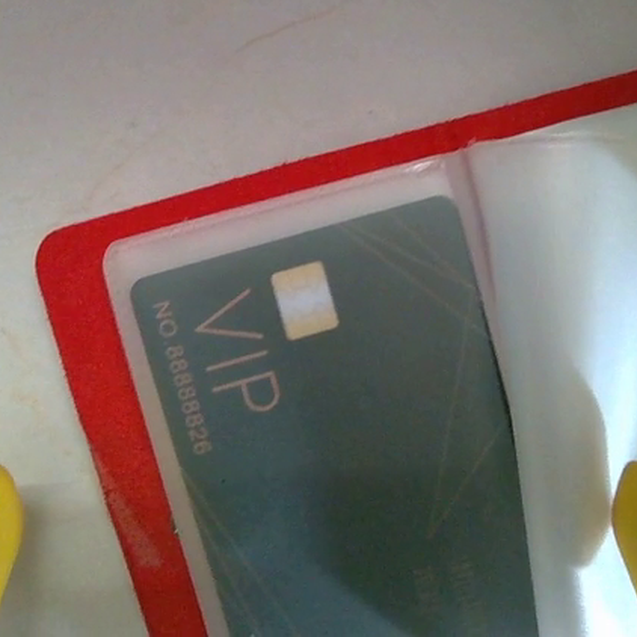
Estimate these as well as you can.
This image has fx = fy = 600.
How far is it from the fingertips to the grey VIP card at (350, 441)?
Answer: That's about 13 mm.
